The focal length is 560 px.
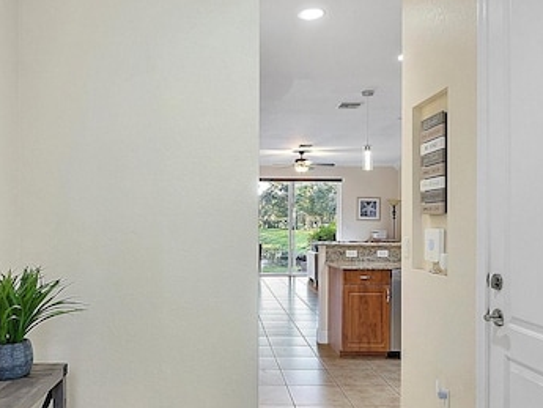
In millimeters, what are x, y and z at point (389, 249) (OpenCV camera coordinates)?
(1096, 436, 5353)

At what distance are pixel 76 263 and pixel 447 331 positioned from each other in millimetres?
1646

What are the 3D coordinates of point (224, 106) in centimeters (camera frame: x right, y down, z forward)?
(-20, -40, 232)

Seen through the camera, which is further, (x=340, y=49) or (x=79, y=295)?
(x=340, y=49)

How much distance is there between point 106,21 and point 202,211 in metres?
0.89

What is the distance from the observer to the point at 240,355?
2.31 metres

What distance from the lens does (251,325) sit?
2310 mm

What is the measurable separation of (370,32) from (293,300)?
5.87 m

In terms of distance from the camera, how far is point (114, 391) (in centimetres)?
226

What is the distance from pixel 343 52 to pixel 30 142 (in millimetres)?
3019

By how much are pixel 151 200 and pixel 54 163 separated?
44cm

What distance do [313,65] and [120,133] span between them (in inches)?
119

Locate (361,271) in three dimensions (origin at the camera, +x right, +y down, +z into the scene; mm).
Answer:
(815, 631, 5219)

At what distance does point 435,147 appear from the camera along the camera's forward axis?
2.74 metres

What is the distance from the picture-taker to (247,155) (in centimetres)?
232

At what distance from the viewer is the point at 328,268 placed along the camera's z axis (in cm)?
562

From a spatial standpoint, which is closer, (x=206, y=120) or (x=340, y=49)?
(x=206, y=120)

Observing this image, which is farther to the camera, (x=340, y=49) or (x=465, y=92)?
(x=340, y=49)

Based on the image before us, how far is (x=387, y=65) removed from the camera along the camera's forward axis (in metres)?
5.02

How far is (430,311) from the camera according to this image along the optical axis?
8.96ft

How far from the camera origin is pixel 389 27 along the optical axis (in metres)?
4.02
